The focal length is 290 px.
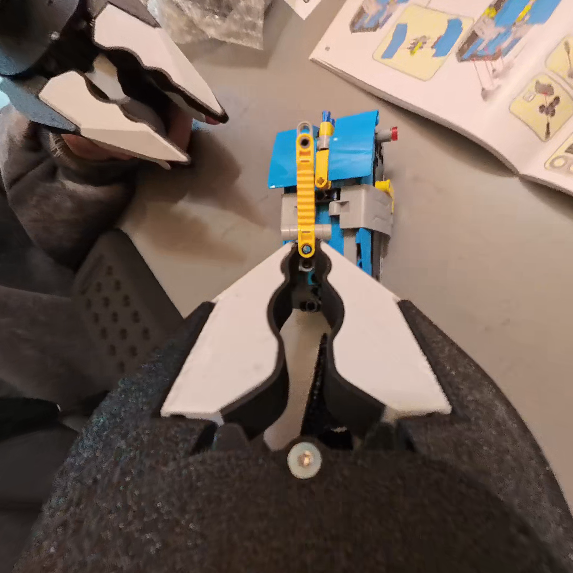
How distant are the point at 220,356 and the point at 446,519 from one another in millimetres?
56

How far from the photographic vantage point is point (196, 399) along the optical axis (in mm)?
69

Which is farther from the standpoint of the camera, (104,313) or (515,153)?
(104,313)

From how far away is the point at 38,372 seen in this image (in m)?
0.268

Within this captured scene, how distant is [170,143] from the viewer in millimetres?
156

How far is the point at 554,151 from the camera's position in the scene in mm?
145

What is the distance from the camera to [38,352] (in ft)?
0.917

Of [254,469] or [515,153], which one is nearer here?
[254,469]

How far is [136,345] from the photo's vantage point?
0.286m

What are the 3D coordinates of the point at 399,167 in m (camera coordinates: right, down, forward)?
(0.079, -0.083, 0.192)

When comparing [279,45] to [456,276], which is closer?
[456,276]

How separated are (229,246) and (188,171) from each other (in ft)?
0.311

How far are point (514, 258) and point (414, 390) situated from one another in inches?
5.70

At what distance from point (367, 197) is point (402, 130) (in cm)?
7.8

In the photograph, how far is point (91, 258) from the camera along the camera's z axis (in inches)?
12.88

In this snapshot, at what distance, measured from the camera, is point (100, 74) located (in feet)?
0.634

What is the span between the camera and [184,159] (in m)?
0.157

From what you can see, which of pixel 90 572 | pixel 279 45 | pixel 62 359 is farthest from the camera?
pixel 62 359

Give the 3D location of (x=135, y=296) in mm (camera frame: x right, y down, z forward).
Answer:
(-142, 9, 291)

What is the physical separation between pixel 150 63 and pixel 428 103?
163 mm

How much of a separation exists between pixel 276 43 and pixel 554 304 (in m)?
0.286

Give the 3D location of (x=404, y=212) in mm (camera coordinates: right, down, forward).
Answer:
(81, -50, 190)

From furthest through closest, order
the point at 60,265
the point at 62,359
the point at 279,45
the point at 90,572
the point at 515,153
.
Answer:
the point at 60,265
the point at 62,359
the point at 279,45
the point at 515,153
the point at 90,572
